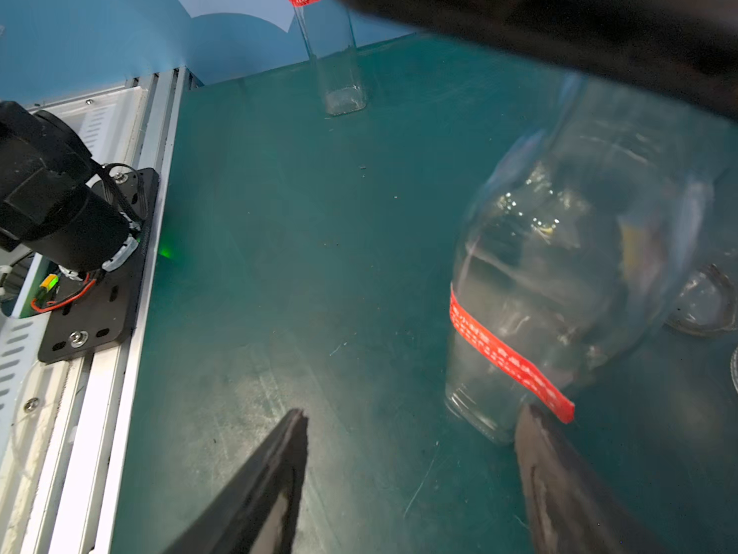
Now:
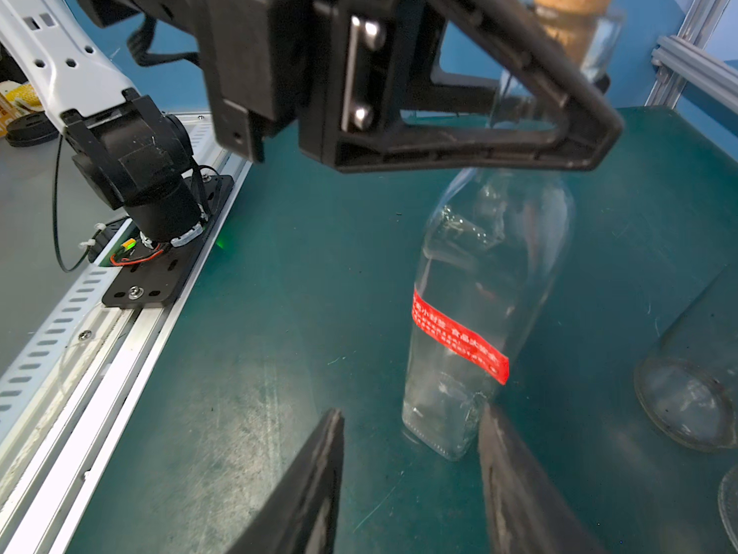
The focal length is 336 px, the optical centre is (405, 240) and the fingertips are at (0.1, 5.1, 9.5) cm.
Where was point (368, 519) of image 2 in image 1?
[415, 500]
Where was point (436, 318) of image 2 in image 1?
[477, 330]
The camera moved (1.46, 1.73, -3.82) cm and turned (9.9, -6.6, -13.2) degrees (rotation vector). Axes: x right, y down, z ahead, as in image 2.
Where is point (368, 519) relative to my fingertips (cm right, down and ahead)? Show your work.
In image 1: (415, 500)
Lens distortion: small
With the camera's turn undone = (415, 500) rotated by (-9.9, 6.6, 13.2) degrees = (381, 607)
Disparity in y = 607 − 519 = 88 px
Pixels from centre = 607 − 240 = 367 px
Depth = (focal length × move down − pixels from centre × move ahead) ÷ disparity = (336 × 1.73 − 367 × (-3.82)) ÷ 88 = (581.28 − (-1401.94)) ÷ 88 = 1983.22 ÷ 88 = 22.5 cm
Right of the camera ≈ -2.5 cm
Down from the camera ≈ 17.5 cm
Offset = (right, down, depth) − fingertips = (-2.5, 17.5, 22.5) − (0.1, 5.1, 9.5) = (-2.6, 12.4, 13.0) cm
Would the fingertips close on that exact spot? no
